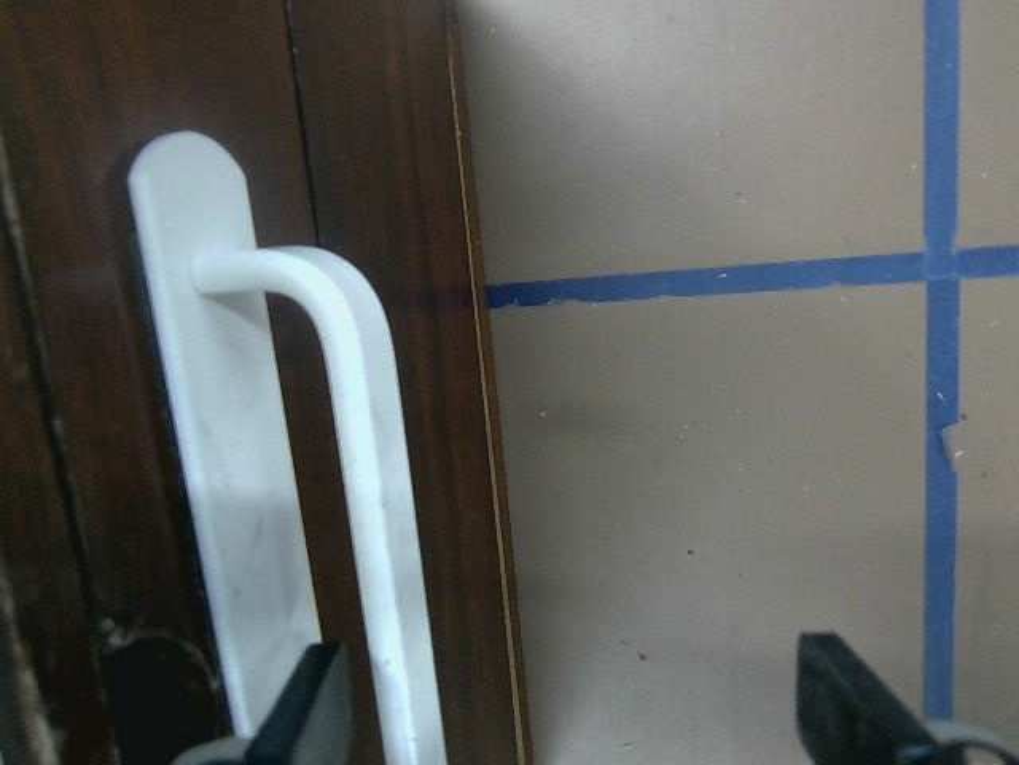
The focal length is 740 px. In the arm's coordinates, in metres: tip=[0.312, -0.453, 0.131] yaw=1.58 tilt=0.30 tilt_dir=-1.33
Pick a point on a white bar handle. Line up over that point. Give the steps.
White bar handle: at (210, 278)
Spot straight below the gripper: (646, 474)
Error right in the image ≈ -0.055 m
Error up in the image ≈ 0.083 m
Image right, in the arm's axes = (cos(yaw), sin(yaw)) = (cos(1.58), sin(1.58)) = (-0.009, 1.000)
Image up, in the arm's axes = (-sin(yaw), cos(yaw)) = (-1.000, -0.009)
Move = error right * image right + error up * image up = -0.055 * (-0.009, 1.000) + 0.083 * (-1.000, -0.009) = (-0.083, -0.056) m
New position = tip + move = (0.312, -0.453) + (-0.083, -0.056) = (0.229, -0.509) m
Length of the move = sqrt((-0.083)^2 + (-0.056)^2) = 0.100 m
Already lined up (within 0.02 m)? 0.100 >= 0.02, so no
